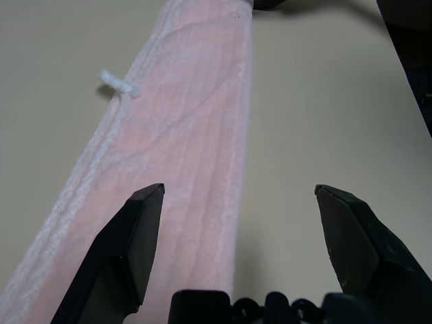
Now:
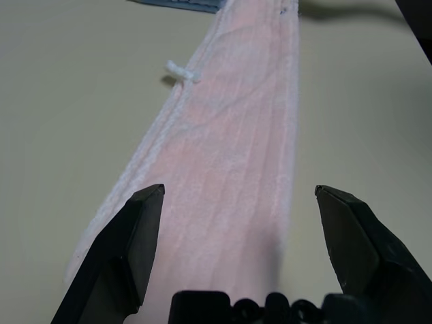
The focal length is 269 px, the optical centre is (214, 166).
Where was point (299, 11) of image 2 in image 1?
[254, 7]
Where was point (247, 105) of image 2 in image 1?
[191, 126]
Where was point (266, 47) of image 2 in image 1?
[216, 50]
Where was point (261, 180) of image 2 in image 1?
[205, 219]
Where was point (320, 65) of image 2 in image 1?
[274, 72]
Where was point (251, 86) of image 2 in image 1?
[197, 100]
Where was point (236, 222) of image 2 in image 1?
[175, 274]
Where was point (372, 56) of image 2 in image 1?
[326, 62]
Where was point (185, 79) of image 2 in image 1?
[122, 92]
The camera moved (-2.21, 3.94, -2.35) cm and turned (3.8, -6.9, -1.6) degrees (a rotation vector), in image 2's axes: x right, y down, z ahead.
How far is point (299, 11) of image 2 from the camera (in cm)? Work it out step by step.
Match in image 1: (254, 7)
Lens distortion: small
Without the rotation = (254, 7) rotated by (-3.8, 6.9, 1.6) degrees = (290, 28)
Parallax in y = 28 - 11 = 17 px
Pixels from centre = 28 - 166 = -138 px
Depth = (focal length · move down - pixels from centre · move ahead) / parallax = (269 · 3.94 - (-138) · (-2.35)) / 17 = (1059.86 - 324.3) / 17 = 735.56 / 17 = 43.3 cm
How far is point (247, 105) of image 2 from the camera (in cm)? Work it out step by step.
Match in image 1: (191, 126)
Lens distortion: small
Without the rotation = (191, 126) rotated by (-3.8, 6.9, 1.6) degrees = (224, 144)
Parallax in y = 144 - 105 = 39 px
Pixels from centre = 144 - 166 = -22 px
Depth = (focal length · move down - pixels from centre · move ahead) / parallax = (269 · 3.94 - (-22) · (-2.35)) / 39 = (1059.86 - 51.7) / 39 = 1008.16 / 39 = 25.9 cm
